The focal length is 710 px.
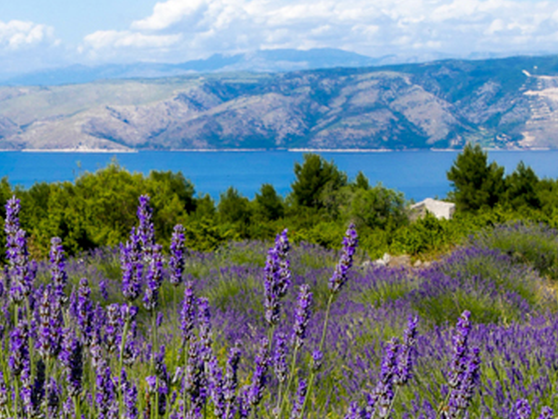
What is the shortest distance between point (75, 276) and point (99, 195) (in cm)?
419

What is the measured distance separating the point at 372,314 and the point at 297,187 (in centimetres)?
989

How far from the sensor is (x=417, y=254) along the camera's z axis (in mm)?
10516

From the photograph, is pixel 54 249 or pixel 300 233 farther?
pixel 300 233

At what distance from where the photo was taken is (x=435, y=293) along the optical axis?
20.3ft

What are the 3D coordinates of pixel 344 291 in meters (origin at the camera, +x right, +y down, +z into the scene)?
(0.59, 0.77, 6.70)

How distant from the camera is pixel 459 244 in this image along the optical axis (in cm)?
976

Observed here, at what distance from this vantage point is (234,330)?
490cm

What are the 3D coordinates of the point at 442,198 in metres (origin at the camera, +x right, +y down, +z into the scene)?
(4.19, -0.24, 19.52)

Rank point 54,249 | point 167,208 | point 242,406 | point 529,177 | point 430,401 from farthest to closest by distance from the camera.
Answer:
point 529,177 > point 167,208 > point 430,401 > point 242,406 > point 54,249

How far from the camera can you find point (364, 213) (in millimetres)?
13244

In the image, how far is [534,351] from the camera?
13.4 feet

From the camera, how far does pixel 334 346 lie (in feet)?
16.2

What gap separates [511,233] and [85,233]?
5.40 m

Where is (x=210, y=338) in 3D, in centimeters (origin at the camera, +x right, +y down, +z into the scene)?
(-21, 38, 207)

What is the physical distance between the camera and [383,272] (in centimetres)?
761

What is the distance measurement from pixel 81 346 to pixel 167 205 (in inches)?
349

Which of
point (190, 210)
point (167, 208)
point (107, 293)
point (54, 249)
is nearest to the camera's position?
point (54, 249)

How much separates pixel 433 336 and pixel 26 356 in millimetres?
3542

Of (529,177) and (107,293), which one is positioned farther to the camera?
(529,177)

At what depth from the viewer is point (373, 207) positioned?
1417 centimetres

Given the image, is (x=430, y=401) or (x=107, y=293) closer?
(x=430, y=401)

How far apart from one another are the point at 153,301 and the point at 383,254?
9.29 meters
